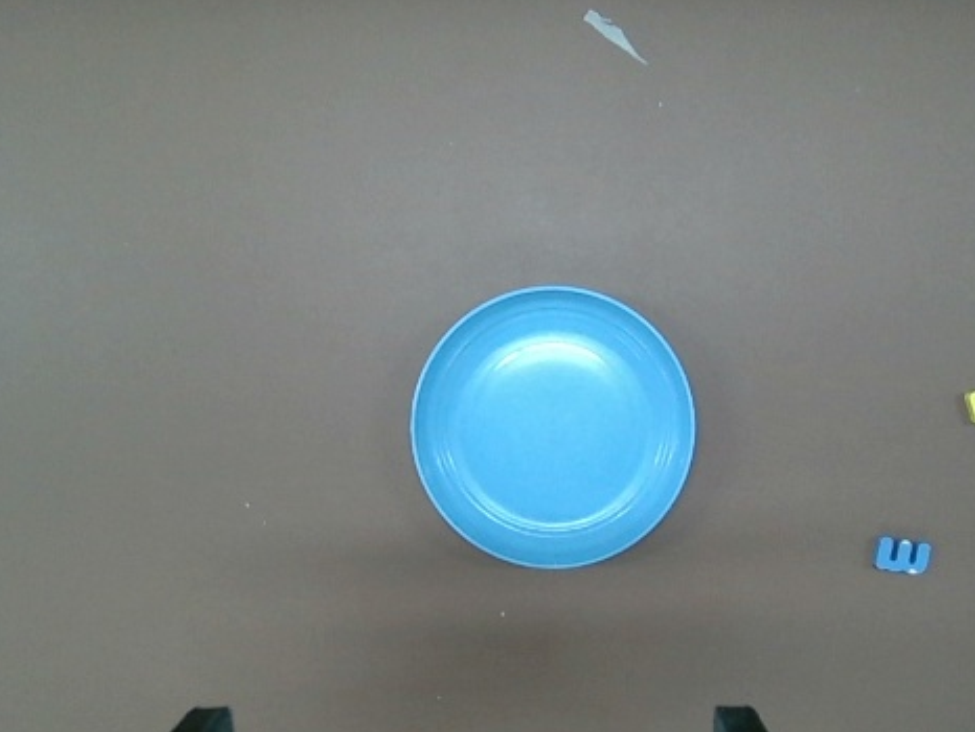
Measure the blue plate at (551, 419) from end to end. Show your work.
True size ≈ 19.7 cm
Opposite edges: (411, 427), (693, 427)
Size in the image = 693 − 411 = 282 px
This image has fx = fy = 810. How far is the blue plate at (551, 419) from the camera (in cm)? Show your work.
Depth = focal length × true size ÷ size in the image = 810 × 19.7 ÷ 282 = 56.6 cm
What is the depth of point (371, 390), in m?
0.594
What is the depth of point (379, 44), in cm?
57.4
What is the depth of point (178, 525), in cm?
60.8
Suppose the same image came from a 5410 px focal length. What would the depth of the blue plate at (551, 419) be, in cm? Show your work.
Depth = focal length × true size ÷ size in the image = 5410 × 19.7 ÷ 282 = 377.9 cm
